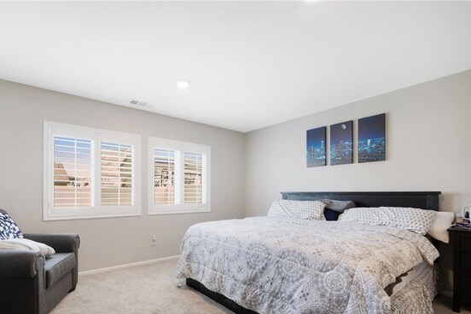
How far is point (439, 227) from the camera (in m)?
2.56
